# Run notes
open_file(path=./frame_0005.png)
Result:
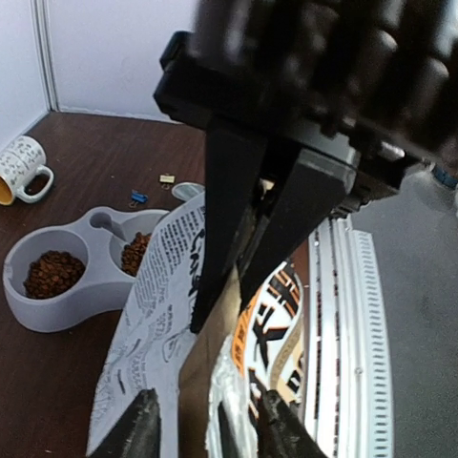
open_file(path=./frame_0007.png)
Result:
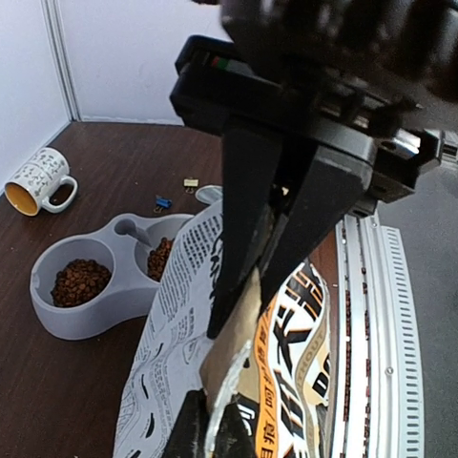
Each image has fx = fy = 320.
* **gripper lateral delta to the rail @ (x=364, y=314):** Right 0.228 m
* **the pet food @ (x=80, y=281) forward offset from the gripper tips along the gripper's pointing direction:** 0.309 m
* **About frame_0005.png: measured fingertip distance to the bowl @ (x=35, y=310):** 0.343 m
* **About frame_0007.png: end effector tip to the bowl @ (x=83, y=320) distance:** 0.331 m
